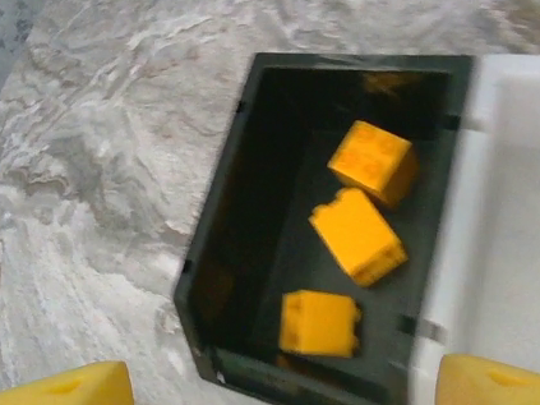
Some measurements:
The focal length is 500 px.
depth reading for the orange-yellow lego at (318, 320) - 26.4 centimetres
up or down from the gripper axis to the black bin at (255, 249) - down
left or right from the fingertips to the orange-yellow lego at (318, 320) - right
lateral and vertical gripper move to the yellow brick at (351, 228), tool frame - right by 3.8 centimetres, down by 5.8 centimetres
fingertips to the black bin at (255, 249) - 20.1 centimetres
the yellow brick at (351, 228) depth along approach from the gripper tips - 16.4 centimetres
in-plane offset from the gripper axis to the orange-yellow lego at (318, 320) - right by 2.1 centimetres, down by 10.1 centimetres
